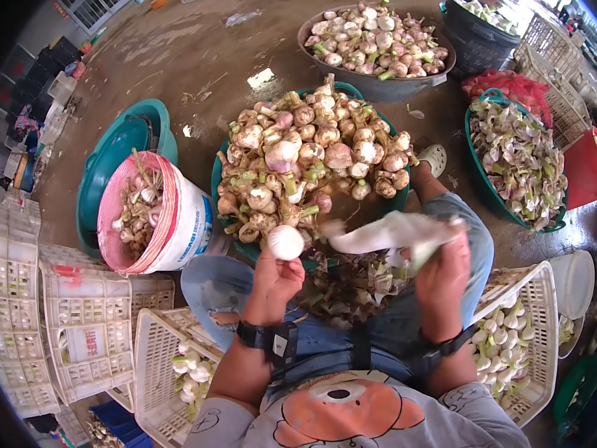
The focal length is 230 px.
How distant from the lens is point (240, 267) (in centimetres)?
44.4

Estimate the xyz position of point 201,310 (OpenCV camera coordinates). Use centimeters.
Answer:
(-19.8, 17.2, 40.9)

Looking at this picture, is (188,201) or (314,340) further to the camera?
(188,201)

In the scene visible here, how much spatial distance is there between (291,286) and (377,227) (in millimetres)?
168

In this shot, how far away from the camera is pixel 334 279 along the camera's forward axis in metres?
0.561

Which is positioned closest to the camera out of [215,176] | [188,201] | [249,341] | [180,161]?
[249,341]

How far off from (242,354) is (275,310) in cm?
8.7

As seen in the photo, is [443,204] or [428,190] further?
[428,190]

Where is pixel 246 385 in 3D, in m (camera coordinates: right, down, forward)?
(-0.080, 0.237, 0.272)

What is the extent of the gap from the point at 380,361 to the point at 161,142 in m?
0.888

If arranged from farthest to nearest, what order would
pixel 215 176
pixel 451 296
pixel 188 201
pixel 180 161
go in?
pixel 180 161 → pixel 215 176 → pixel 188 201 → pixel 451 296

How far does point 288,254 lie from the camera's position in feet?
1.110

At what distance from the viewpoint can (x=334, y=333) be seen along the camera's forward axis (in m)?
0.431

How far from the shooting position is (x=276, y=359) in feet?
0.947

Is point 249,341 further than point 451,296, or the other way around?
point 249,341

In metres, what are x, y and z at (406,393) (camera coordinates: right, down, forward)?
(0.131, 0.212, 0.203)

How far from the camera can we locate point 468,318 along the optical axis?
31.0 cm

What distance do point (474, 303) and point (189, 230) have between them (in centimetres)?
63.5

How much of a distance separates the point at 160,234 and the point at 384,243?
1.384 ft

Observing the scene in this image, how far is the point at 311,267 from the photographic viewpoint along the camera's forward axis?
0.583m

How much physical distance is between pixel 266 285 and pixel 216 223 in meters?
0.380

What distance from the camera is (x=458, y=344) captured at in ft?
0.733

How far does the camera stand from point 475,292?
0.308 m
